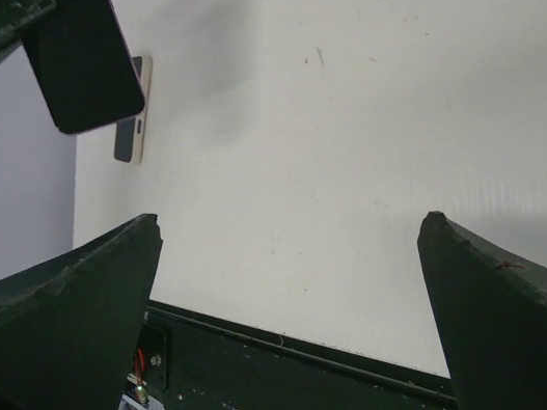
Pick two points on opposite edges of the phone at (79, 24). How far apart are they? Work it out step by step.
Real size ≈ 6.9 cm
Opposite edges: (23, 46), (113, 12)
Apparent size = √((113 - 23)² + (46 - 12)²) = 96 px
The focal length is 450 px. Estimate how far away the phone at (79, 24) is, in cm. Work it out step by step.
Distance = focal length × real size / apparent size = 450 × 6.9 / 96 = 32.3 cm
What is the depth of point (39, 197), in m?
0.803
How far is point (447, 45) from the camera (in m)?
0.287
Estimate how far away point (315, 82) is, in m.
0.374
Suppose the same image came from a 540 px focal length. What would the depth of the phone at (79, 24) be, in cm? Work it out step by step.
Distance = focal length × real size / apparent size = 540 × 6.9 / 96 = 38.8 cm
